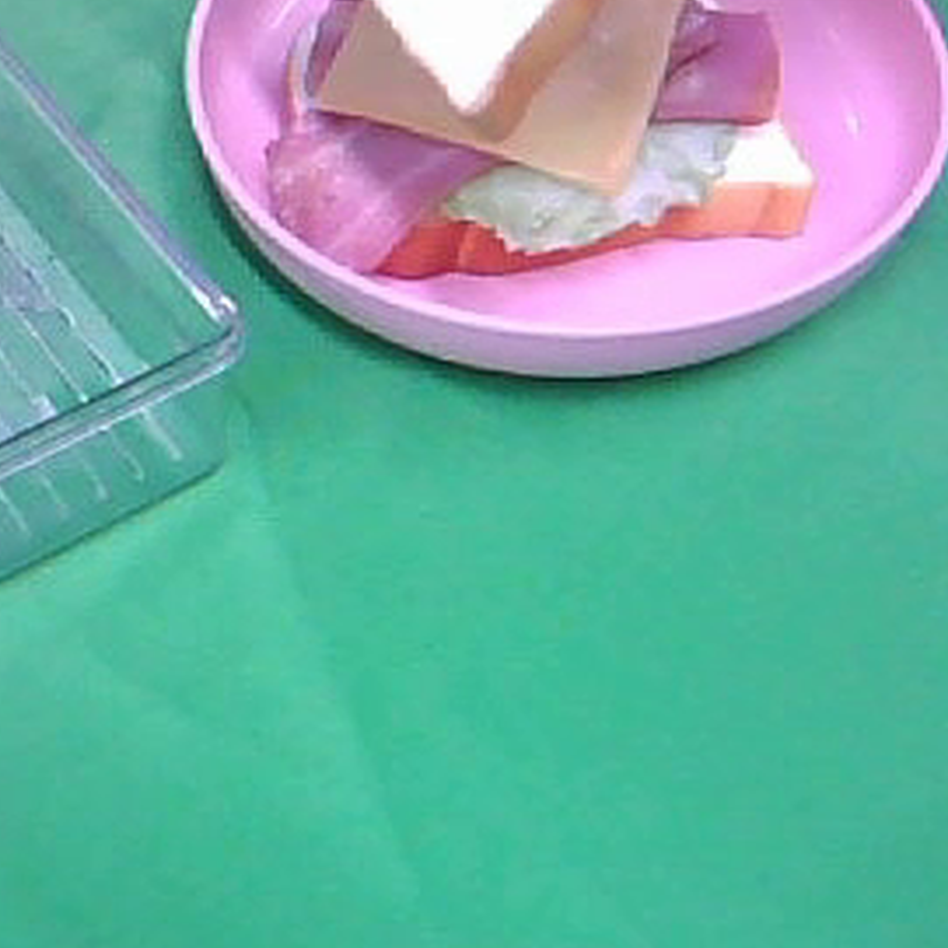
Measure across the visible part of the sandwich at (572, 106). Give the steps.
Real size ≈ 13.2 cm
Edge pixels: (289, 104), (775, 109)
Size in the image = √((775 − 289)² + (109 − 104)²) = 486 px
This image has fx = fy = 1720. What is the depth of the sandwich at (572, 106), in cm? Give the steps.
Depth = focal length × real size ÷ size in the image = 1720 × 13.2 ÷ 486 = 46.7 cm
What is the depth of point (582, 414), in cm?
45.2
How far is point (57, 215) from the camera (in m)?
0.47
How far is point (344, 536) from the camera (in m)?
0.43
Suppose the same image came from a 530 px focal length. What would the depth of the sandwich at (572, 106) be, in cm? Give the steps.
Depth = focal length × real size ÷ size in the image = 530 × 13.2 ÷ 486 = 14.4 cm
